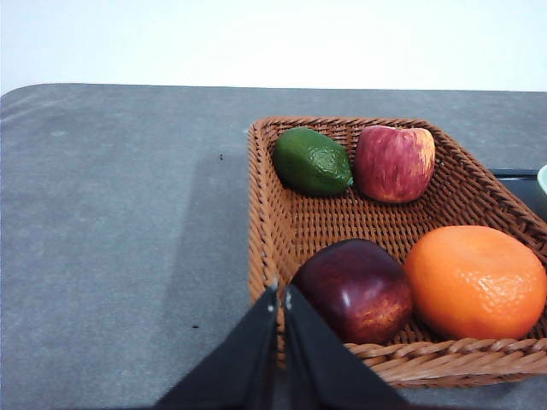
Give me the depth of the spot at pixel (1, 237). 32.0 cm
What depth would a depth sensor at the camera report for the spot at pixel (5, 341)? 23.9 cm
Please determine whether the spot at pixel (143, 27) is closer to the camera than the spot at pixel (189, 136). no
Is the spot at pixel (481, 258) at less than 10 cm from the camera? no
How far away from the viewer does the spot at pixel (136, 377) sit? 22.5 cm
